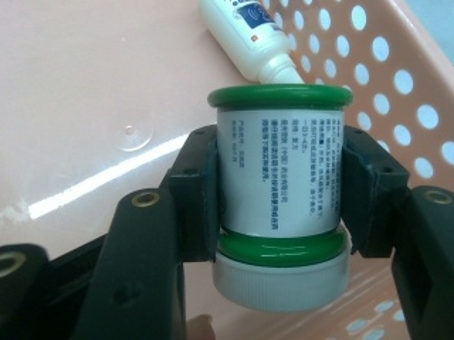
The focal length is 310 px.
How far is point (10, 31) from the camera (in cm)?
17.4
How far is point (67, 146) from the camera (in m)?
0.16
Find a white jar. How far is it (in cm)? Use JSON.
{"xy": [280, 182], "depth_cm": 8.6}
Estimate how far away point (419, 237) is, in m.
0.07
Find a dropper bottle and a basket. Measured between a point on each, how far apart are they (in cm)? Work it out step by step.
Dropper bottle: pixel (243, 36), depth ≈ 15.4 cm
Basket: pixel (65, 85), depth ≈ 16.8 cm
Difference across the image ≈ 10.1 cm
Depth difference = 16.8 - 15.4 = 1.4 cm
Total distance = √(difference across the image² + depth difference²) = √(10.1² + 1.4²) = 10.2 cm
